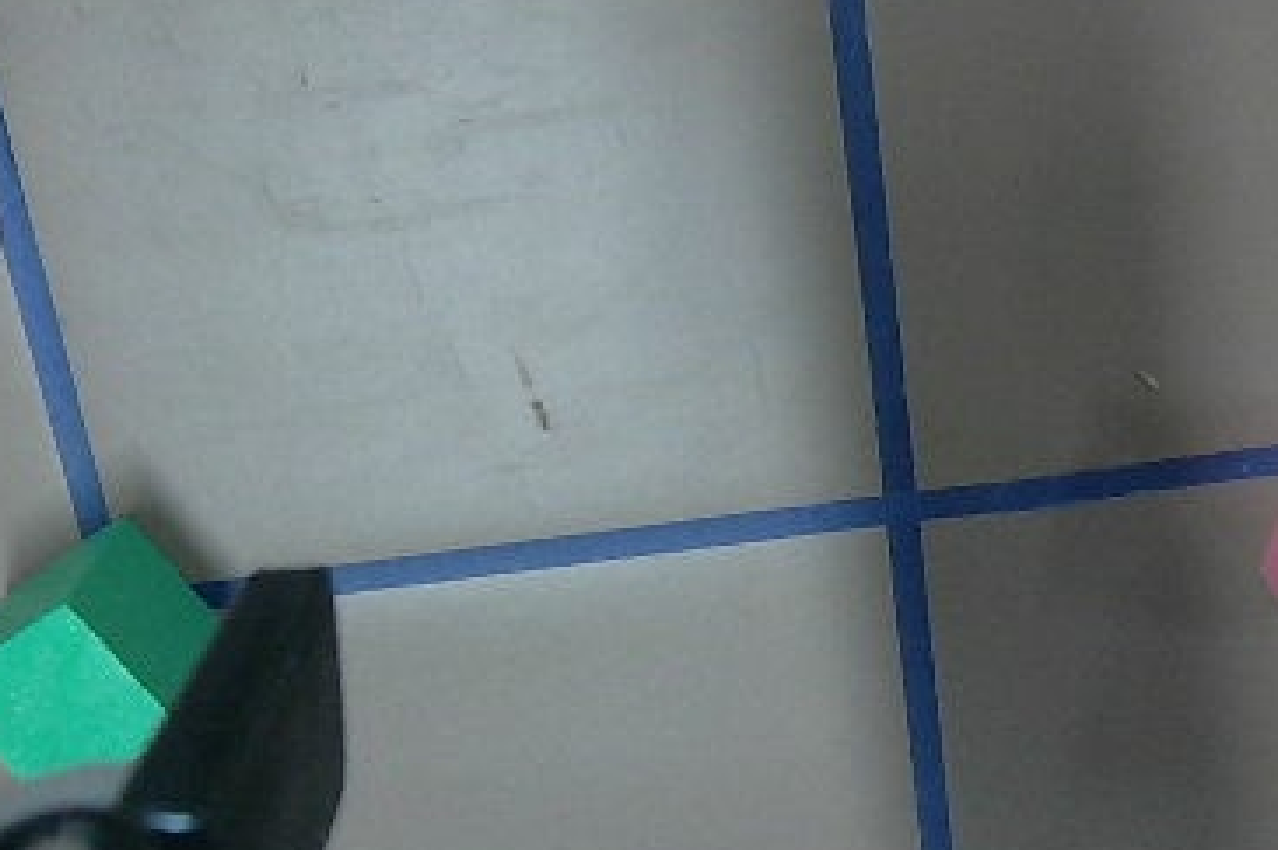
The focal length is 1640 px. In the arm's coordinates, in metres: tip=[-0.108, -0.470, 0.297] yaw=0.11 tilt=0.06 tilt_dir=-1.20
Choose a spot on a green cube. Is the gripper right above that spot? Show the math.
Green cube: pixel (71, 673)
Where the gripper would land: (759, 54)
Offset right in the picture: about -0.189 m
Offset up in the picture: about -0.158 m
Picture right, in the arm's axes = (cos(yaw), sin(yaw)) = (cos(0.11), sin(0.11)) = (0.994, 0.110)
Picture up, in the arm's axes = (-sin(yaw), cos(yaw)) = (-0.110, 0.994)
Move = offset right * picture right + offset up * picture up = -0.189 * (0.994, 0.110) + (-0.158) * (-0.110, 0.994) = (-0.170, -0.178) m
Target = tip + move = (-0.108, -0.470) + (-0.170, -0.178) = (-0.278, -0.648) m
Length of the move = sqrt((-0.170)^2 + (-0.178)^2) = 0.246 m
Lined up (within 0.02 m)? 0.246 >= 0.02, so no
